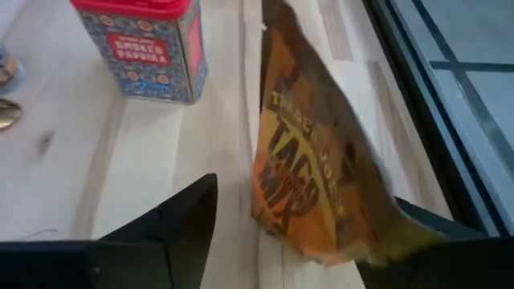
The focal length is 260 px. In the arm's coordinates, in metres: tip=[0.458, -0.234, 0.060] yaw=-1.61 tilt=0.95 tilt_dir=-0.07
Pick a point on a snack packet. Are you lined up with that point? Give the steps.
Snack packet: at (322, 152)
Spot straight below the gripper: (281, 187)
Gap right in the image ~ 0.007 m
Gap up in the image ~ -0.006 m, after correcting for the viewing angle (in raw pixels, the point is above the landing spot)
Image right, in the arm's axes = (cos(yaw), sin(yaw)) = (cos(-1.61), sin(-1.61)) = (-0.039, -0.999)
Image up, in the arm's axes = (-sin(yaw), cos(yaw)) = (0.999, -0.039)
Move = gap right * image right + gap up * image up = 0.007 * (-0.039, -0.999) + (-0.006) * (0.999, -0.039) = (-0.006, -0.007) m
Target = tip + move = (0.458, -0.234) + (-0.006, -0.007) = (0.452, -0.241) m
Length of the move = sqrt((-0.006)**2 + (-0.007)**2) = 0.009 m
Lined up (within 0.02 m)? 0.009 < 0.02, so yes
